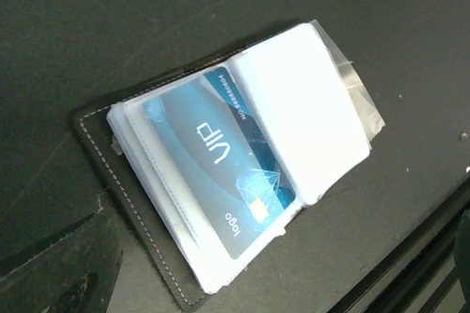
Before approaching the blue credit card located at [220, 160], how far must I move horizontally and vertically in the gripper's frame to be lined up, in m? left by 0.034 / down by 0.031
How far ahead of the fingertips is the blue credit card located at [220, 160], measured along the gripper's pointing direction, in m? 0.080
